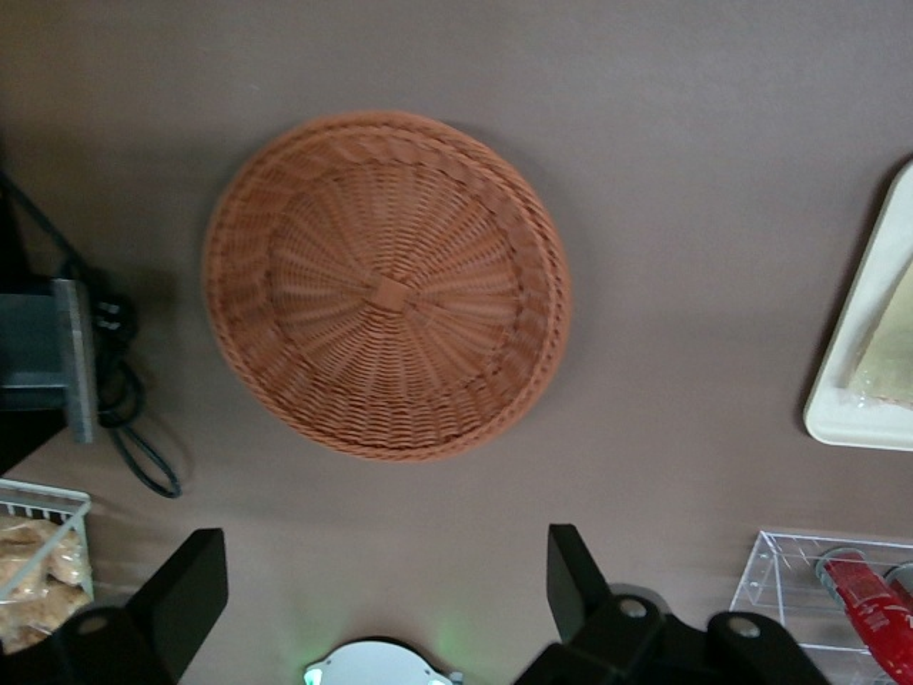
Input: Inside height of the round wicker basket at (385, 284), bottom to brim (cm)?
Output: 4.6 cm.
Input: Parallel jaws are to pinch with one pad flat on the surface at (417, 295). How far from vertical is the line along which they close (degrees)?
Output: 2 deg.
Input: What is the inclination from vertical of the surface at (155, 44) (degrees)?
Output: 90 deg.
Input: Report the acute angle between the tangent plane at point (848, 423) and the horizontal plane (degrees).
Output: 1 deg.
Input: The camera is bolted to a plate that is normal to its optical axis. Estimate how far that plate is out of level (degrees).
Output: 24 deg.
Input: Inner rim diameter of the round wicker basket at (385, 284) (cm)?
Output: 27.4 cm.
